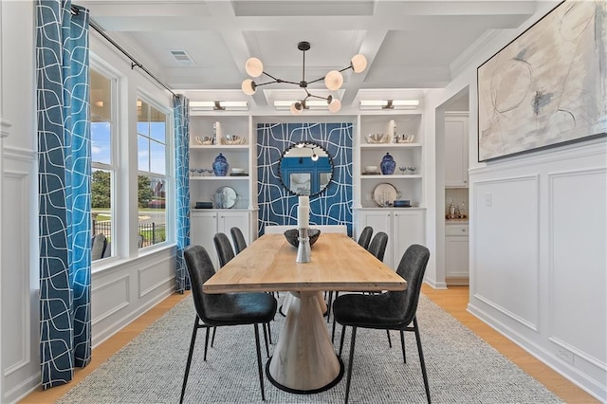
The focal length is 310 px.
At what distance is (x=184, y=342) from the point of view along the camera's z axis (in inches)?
97.8

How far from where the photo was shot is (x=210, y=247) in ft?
14.8

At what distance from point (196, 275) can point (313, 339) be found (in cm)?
79

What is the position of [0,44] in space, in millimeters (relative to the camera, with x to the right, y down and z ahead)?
(-1565, -815, 1611)

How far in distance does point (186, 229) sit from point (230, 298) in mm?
2138

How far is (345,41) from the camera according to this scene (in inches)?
118

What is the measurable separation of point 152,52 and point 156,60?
187 millimetres

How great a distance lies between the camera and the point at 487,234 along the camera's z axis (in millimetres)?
2936

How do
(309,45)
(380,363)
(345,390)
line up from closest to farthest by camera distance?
1. (345,390)
2. (380,363)
3. (309,45)

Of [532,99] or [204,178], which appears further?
[204,178]

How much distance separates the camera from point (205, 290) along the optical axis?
4.87ft

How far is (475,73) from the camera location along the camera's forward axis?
10.3 feet

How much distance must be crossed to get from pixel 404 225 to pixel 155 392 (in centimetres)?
360

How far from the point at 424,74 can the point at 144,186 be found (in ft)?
11.4

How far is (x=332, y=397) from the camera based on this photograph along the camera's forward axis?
5.83 feet

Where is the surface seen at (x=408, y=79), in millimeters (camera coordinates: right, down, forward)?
(1240, -1453, 3691)

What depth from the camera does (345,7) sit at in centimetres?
234

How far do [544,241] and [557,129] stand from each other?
2.54 ft

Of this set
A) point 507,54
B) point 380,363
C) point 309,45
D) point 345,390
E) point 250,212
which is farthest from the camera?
point 250,212

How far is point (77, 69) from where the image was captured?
7.10 ft

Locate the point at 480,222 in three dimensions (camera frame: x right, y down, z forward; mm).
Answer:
(1725, 199, 3043)

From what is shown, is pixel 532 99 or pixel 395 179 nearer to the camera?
pixel 532 99

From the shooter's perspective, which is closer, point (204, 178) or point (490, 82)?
point (490, 82)
